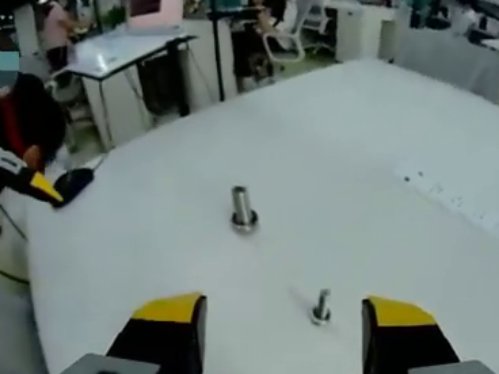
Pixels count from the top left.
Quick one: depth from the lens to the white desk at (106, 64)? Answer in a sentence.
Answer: From the viewpoint of this photo, the white desk at (106, 64) is 57.2 cm away.
